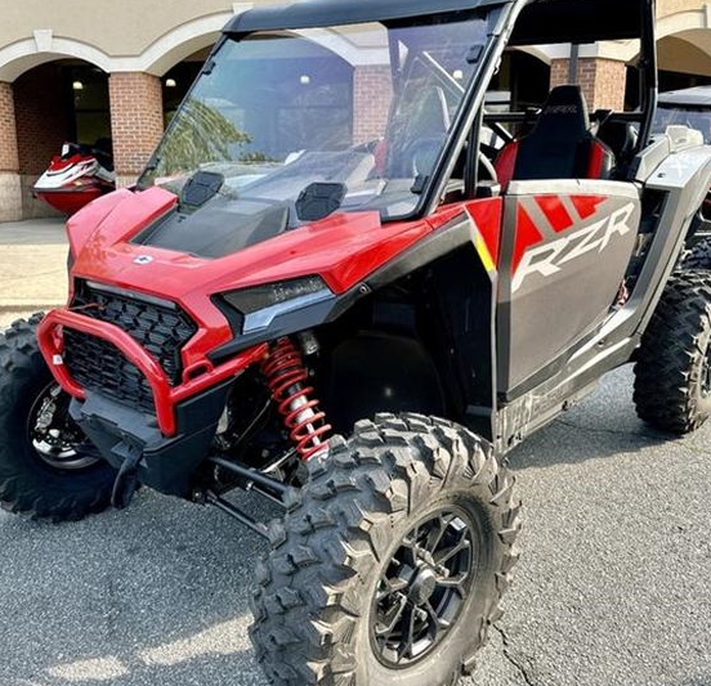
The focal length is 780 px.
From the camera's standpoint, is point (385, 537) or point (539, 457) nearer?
point (385, 537)

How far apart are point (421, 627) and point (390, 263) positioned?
107 cm

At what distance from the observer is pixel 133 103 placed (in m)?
13.3

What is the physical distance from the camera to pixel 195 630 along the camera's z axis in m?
2.63

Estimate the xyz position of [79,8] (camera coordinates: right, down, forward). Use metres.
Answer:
(-4.60, -5.57, 13.06)

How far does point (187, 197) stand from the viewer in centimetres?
273

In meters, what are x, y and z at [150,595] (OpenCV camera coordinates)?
(-0.74, 0.91, 2.82)

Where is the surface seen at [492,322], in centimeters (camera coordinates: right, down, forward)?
(45, -7, 259)

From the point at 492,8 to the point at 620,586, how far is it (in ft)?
6.78

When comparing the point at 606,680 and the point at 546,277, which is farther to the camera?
the point at 546,277

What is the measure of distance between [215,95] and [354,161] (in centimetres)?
77

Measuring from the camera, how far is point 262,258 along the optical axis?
223cm

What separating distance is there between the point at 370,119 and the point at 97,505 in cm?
200

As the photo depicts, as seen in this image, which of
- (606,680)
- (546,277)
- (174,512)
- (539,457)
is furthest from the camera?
(539,457)

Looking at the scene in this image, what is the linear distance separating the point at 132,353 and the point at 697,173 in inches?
113

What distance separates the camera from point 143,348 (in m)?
2.33

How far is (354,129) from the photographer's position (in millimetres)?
2703

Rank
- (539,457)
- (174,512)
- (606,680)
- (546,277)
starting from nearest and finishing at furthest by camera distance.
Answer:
(606,680), (546,277), (174,512), (539,457)

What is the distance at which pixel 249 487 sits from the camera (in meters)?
2.54

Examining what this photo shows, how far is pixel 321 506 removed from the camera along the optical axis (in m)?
2.03

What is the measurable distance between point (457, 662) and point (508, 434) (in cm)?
94

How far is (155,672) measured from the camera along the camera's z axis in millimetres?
2419

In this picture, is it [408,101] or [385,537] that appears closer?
[385,537]
